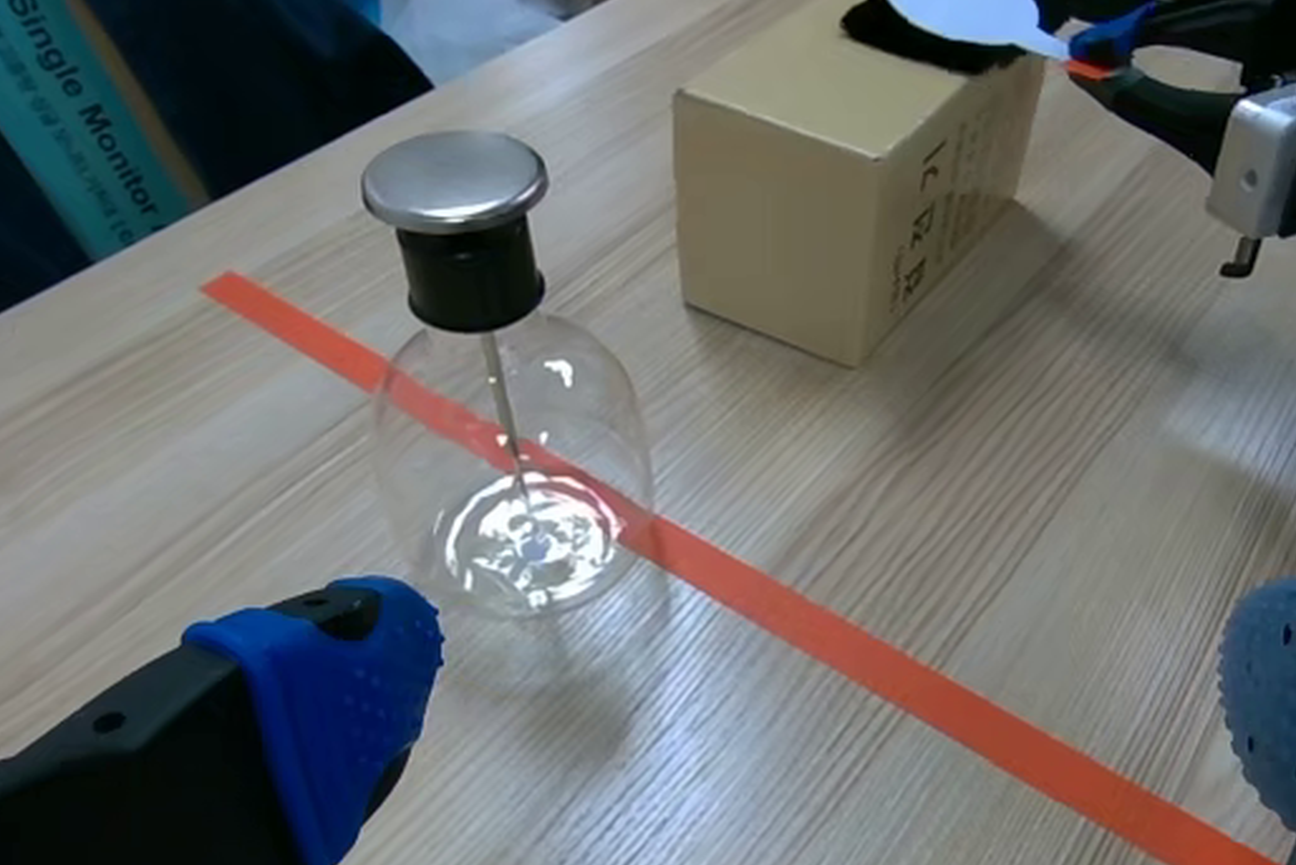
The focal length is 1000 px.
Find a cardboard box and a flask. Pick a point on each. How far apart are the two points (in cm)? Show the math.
Cardboard box: pixel (843, 167), depth: about 37.8 cm
Flask: pixel (503, 510), depth: about 32.3 cm
Offset in the image plane: about 17.8 cm
Depth offset = 37.8 - 32.3 = 5.5 cm
Straight-line distance = sqrt(offset in the image plane^2 + depth offset^2) = sqrt(17.8^2 + 5.5^2) = 18.6 cm
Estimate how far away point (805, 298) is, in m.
0.432
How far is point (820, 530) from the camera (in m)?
0.387
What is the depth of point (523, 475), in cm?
31.8
